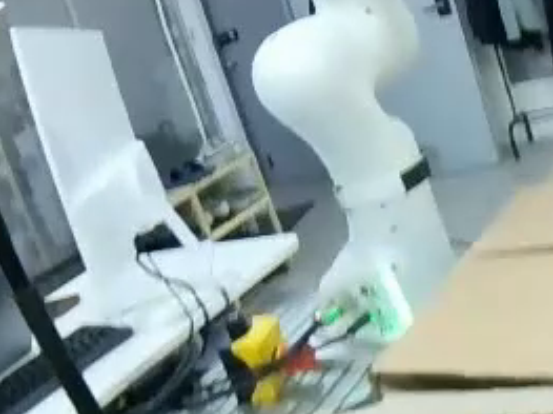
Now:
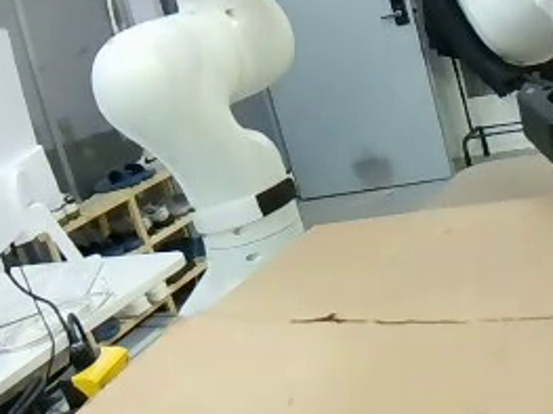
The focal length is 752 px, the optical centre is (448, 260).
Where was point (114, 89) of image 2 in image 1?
[279, 82]
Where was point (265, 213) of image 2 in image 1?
[408, 189]
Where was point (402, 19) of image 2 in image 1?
[444, 10]
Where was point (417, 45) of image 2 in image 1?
[461, 35]
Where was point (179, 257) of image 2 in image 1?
[293, 239]
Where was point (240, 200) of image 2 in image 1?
[386, 178]
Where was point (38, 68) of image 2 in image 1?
hidden
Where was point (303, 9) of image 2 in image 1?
hidden
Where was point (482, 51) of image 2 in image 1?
out of view
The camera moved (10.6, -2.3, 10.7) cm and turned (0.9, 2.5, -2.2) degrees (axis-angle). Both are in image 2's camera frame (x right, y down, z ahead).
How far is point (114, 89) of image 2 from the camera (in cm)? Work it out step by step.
Match in image 1: (279, 82)
Lens distortion: too large to triangulate
Depth by eye ≈ 62.4 cm
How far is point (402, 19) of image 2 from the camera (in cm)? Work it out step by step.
Match in image 1: (444, 10)
Lens distortion: too large to triangulate
Depth by eye ≈ 371.6 cm
